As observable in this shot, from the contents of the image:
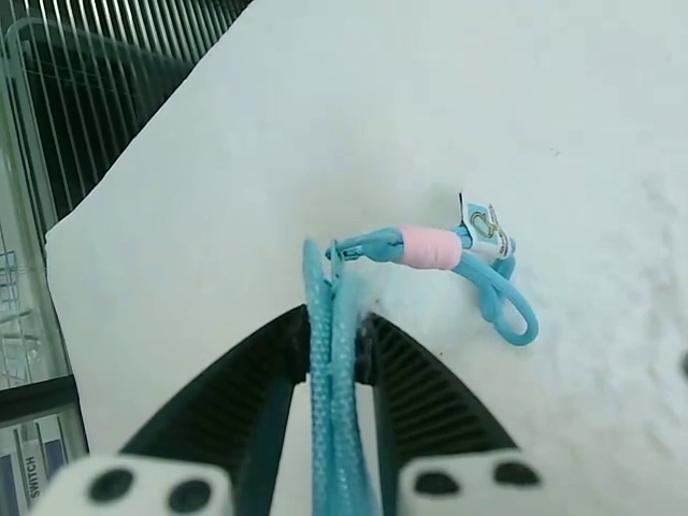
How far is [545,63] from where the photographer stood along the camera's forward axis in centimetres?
24.3

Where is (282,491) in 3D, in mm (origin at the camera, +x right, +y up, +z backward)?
(-57, -180, -374)

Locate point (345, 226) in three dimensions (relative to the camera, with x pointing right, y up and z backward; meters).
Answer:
(-0.007, 0.022, -0.326)

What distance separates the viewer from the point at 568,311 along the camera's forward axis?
9.53 inches

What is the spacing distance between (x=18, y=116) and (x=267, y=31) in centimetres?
59.8

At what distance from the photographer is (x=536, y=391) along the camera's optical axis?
25.3cm

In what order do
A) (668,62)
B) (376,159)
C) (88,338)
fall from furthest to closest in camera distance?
(88,338)
(376,159)
(668,62)

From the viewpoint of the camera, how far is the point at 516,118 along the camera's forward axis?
25.3 cm

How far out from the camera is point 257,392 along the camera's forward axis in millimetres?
102

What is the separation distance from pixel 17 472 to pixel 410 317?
0.538m

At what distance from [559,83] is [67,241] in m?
0.566

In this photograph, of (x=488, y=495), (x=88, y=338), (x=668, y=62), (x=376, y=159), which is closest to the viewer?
(x=488, y=495)

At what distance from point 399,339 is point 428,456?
0.045m

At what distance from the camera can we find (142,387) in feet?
1.619

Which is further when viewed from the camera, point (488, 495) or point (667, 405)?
point (667, 405)

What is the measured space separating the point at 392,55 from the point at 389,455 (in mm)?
263

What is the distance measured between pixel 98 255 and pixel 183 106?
215 mm

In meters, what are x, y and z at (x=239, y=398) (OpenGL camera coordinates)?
(-0.024, -0.028, -0.099)

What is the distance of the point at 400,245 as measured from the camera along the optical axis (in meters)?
0.154

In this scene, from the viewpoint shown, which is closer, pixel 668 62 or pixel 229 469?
pixel 229 469

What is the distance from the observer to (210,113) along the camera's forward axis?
40.8 cm

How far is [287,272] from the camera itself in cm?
36.2
